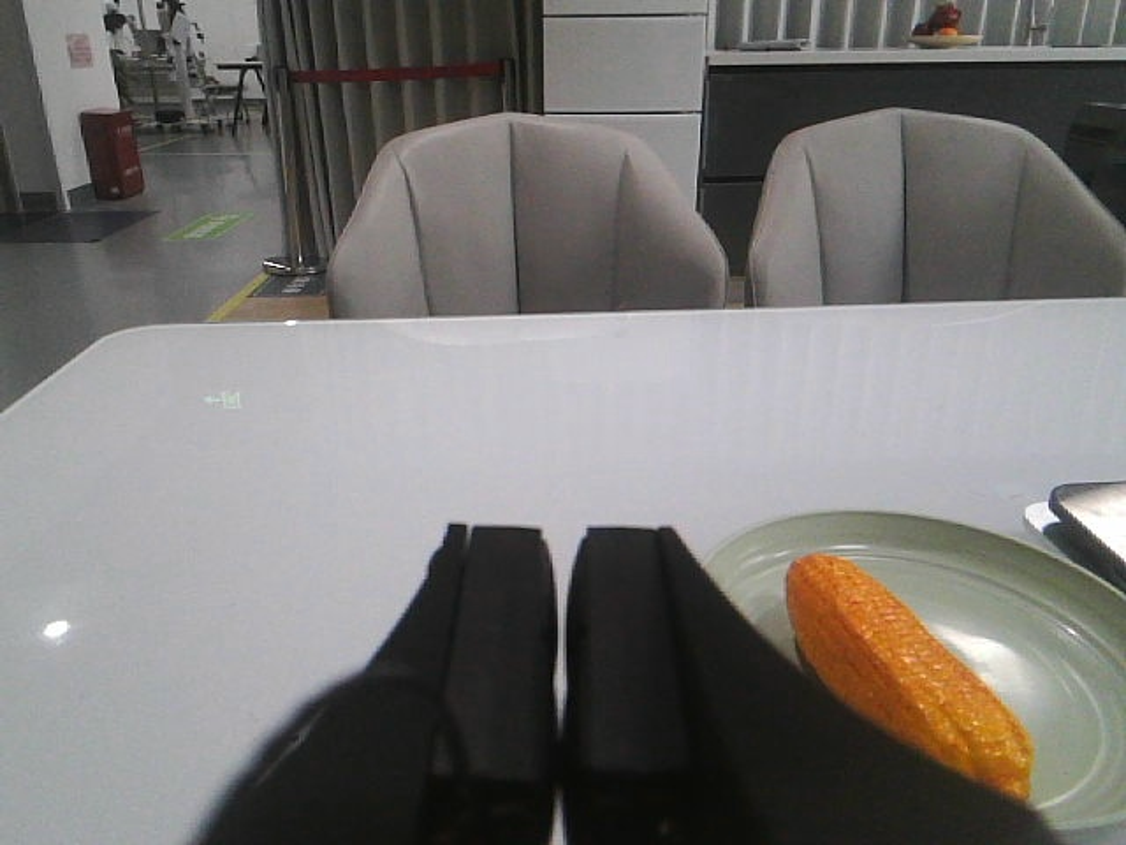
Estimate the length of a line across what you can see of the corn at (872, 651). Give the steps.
True size ~ 12.0 cm
Endpoints: (786, 576), (1030, 789)
Size in the image = sqrt((1030 - 786)**2 + (789 - 576)**2) = 324 px
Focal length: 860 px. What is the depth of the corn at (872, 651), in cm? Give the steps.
Depth = focal length * true size / size in the image = 860 * 12.0 / 324 = 31.9 cm
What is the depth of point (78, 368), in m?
0.735
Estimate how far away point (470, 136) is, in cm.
112.7
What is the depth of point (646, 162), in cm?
112.5
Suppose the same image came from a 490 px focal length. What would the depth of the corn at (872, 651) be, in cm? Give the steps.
Depth = focal length * true size / size in the image = 490 * 12.0 / 324 = 18.1 cm
